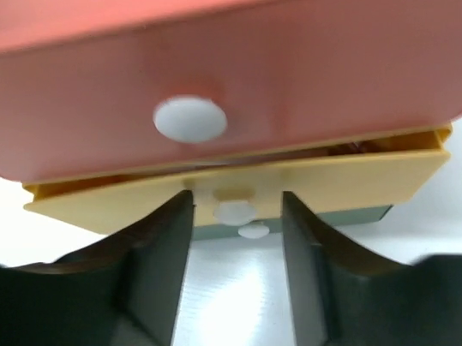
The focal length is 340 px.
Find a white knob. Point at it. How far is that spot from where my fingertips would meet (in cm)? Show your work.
Where the fingertips would meet: pixel (236, 200), depth ≈ 14.9 cm
White knob: pixel (187, 118), depth ≈ 10.2 cm
Ahead = object depth - fingertip depth = 10.2 - 14.9 = -4.7 cm
Right of the fingertips ≈ -1.3 cm
Down from the fingertips ≈ -3.1 cm
Distance = sqrt(ahead^2 + right^2 + down^2) = sqrt((-4.7)^2 + (-1.3)^2 + (-3.1)^2) = 5.8 cm
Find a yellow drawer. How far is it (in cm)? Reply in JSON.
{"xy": [385, 176], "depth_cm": 15.1}
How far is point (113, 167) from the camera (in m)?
0.141
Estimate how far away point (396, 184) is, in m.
0.161
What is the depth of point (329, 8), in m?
0.076
